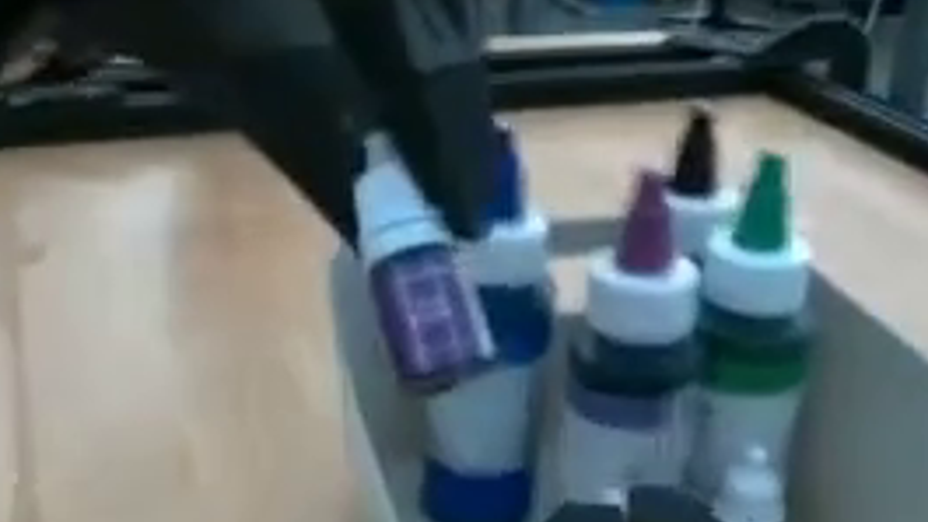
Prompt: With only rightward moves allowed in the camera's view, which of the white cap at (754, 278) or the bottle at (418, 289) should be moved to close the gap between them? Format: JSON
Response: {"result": "the bottle"}

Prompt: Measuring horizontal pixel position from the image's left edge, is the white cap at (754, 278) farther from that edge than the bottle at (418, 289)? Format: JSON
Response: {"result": "yes"}

